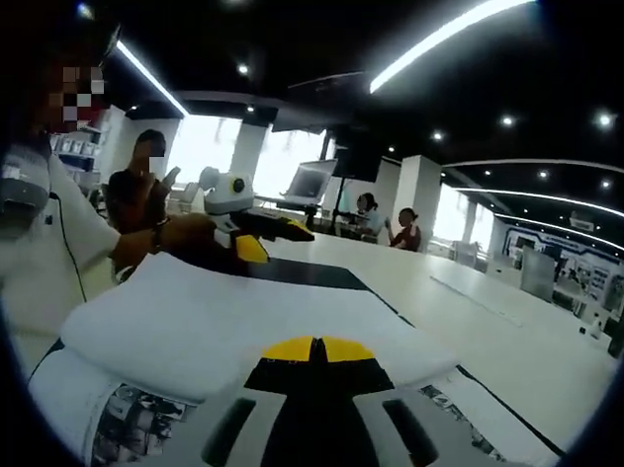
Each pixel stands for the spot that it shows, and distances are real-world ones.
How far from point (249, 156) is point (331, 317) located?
481.9 cm

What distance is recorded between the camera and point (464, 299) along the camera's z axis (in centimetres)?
32.9

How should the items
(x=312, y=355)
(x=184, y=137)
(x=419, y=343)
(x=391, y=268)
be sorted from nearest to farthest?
1. (x=312, y=355)
2. (x=419, y=343)
3. (x=391, y=268)
4. (x=184, y=137)

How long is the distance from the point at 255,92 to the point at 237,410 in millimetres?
4150

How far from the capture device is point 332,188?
4.332 m

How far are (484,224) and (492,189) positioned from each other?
1121mm

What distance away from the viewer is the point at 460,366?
0.413 feet

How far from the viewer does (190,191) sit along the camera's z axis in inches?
104.97

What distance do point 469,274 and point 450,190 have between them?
499.5 cm

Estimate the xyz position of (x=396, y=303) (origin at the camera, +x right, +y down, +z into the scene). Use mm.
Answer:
(120, 100, 268)

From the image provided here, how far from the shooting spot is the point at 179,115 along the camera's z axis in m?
3.615

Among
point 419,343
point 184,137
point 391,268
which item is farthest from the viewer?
point 184,137

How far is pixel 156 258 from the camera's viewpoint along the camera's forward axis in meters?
0.202

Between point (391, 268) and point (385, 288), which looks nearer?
point (385, 288)

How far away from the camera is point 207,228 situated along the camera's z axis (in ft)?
0.962

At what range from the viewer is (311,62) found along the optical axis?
218.2 centimetres

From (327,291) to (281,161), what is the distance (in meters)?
4.673

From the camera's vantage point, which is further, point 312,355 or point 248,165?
point 248,165

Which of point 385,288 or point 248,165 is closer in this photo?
point 385,288

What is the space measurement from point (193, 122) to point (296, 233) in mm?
5286

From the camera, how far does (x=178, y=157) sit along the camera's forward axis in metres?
3.949

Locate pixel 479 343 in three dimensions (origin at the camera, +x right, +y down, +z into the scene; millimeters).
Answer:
(204, 132, 166)

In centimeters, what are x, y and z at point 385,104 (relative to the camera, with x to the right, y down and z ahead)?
(119.0, -216.1, 281.6)
